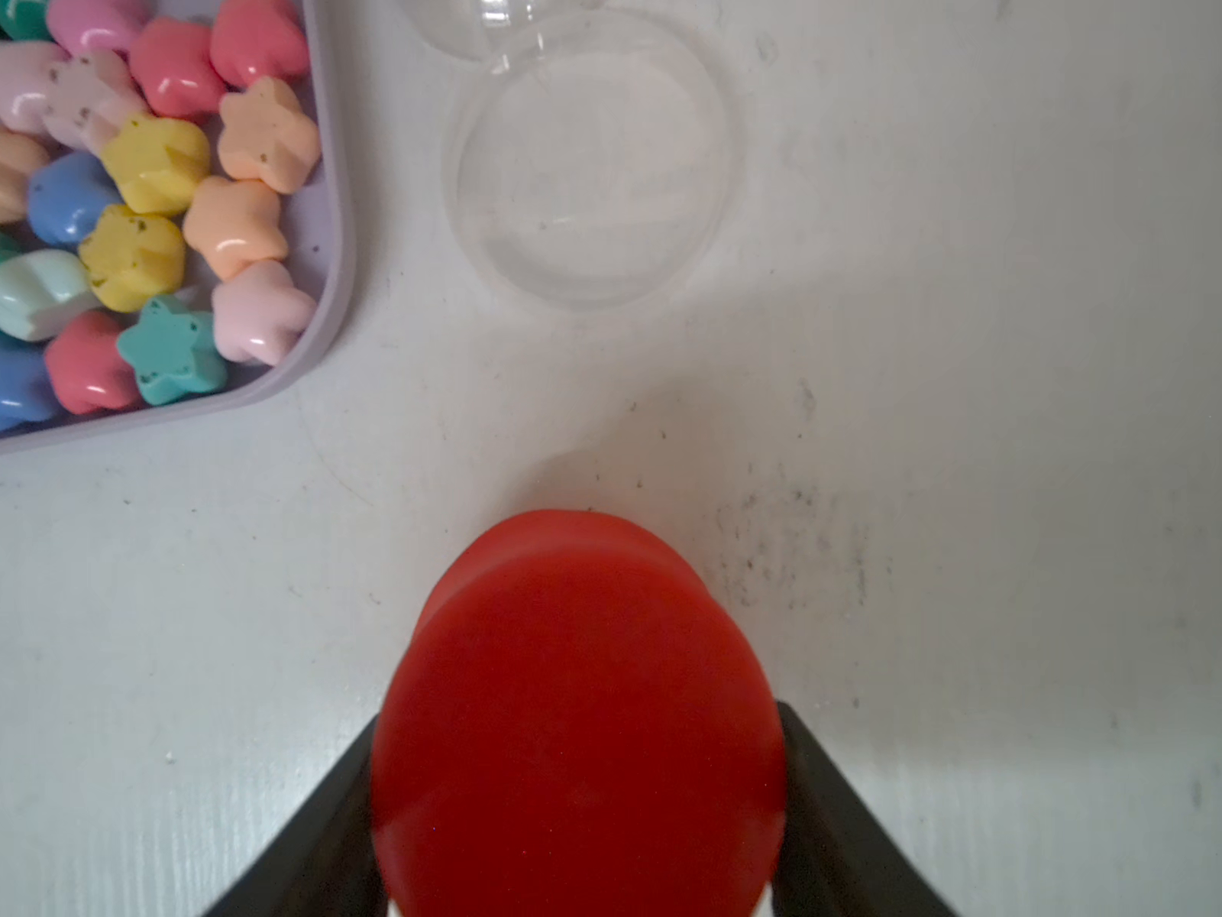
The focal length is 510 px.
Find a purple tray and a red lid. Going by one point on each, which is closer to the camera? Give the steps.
Purple tray: pixel (315, 212), depth: about 13.4 cm
Red lid: pixel (579, 753), depth: about 6.9 cm
Depths: 6.9 < 13.4
Answer: red lid
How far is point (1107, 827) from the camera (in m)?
0.11
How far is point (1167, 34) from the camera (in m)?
0.12
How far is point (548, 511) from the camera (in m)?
0.12
